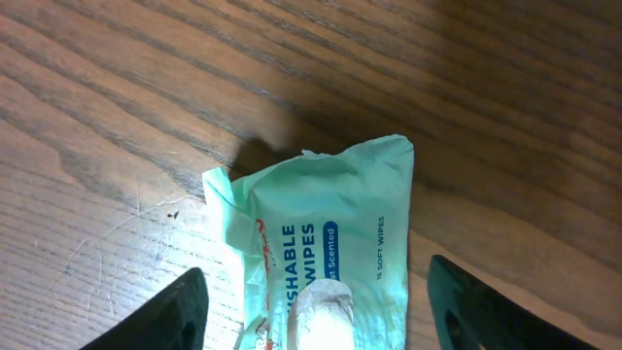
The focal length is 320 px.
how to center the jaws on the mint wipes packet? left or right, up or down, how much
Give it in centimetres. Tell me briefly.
Shift 0.2 centimeters right and 1.1 centimeters up.

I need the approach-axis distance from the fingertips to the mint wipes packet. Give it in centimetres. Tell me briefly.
About 2.6 centimeters along the axis.

